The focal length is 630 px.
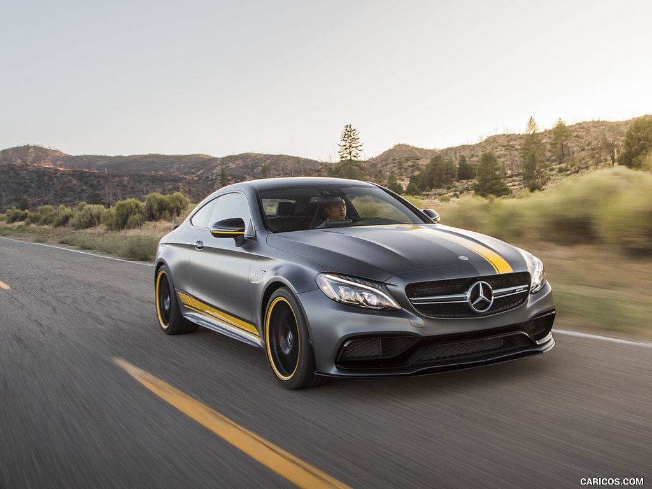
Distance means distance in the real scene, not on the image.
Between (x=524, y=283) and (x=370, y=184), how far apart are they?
7.73ft

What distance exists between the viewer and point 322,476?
9.67ft

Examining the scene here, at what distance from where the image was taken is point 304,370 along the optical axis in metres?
4.21

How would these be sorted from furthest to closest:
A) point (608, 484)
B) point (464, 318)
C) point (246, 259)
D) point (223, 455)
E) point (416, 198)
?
point (416, 198) → point (246, 259) → point (464, 318) → point (223, 455) → point (608, 484)

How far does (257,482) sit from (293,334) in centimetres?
157

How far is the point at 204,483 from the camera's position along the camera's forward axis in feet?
9.59

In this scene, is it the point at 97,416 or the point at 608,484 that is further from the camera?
the point at 97,416

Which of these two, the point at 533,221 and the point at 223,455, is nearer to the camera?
the point at 223,455

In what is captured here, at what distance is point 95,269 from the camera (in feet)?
45.4

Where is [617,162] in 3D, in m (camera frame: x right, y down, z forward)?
(25.31, -7.17, 54.81)

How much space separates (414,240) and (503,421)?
1.52 meters

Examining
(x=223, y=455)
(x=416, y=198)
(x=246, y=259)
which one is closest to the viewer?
(x=223, y=455)

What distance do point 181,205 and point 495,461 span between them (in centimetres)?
4904

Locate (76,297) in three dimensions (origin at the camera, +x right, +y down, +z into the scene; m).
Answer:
(-3.80, 0.80, 9.59)

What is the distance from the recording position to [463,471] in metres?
2.91

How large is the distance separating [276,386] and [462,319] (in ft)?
4.78

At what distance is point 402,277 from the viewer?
3.96 meters

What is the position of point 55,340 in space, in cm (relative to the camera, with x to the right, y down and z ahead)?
(-279, 99, 652)

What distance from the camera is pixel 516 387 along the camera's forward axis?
414 cm

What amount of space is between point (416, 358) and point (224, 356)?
2.21 m

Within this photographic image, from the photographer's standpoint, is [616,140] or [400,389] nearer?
[400,389]

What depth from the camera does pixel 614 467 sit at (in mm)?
2867

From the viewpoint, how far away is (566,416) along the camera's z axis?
359 cm
